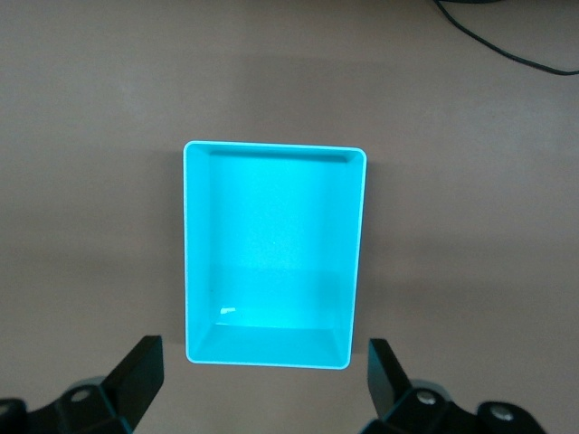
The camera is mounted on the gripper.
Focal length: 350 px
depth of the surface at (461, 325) ~60.3 cm
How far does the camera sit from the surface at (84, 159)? ~56.2 cm
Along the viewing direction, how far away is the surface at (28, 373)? ~62.6 cm
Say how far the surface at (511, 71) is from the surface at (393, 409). ~60.0 cm
